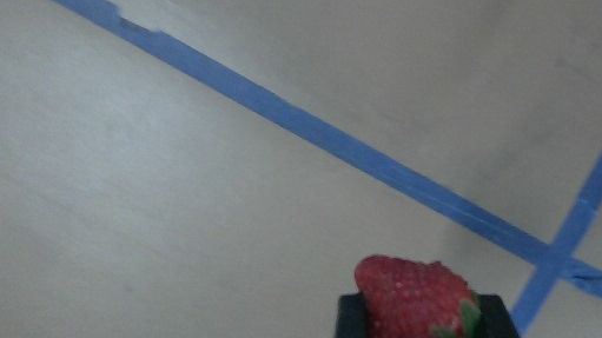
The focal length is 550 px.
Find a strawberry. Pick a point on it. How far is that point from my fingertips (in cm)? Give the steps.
Where the fingertips would meet: pixel (419, 329), depth ≈ 16.0 cm
Strawberry: pixel (422, 307), depth ≈ 13.5 cm
Forward = object depth - fingertip depth = 13.5 - 16.0 = -2.5 cm
Right of the fingertips ≈ -0.1 cm
Down from the fingertips ≈ -1.4 cm
Straight-line distance = √(forward² + right² + down²) = √((-2.5)² + (-0.1)² + (-1.4)²) = 2.9 cm
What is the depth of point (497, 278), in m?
0.218
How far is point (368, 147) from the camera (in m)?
0.211
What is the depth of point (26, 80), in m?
0.208
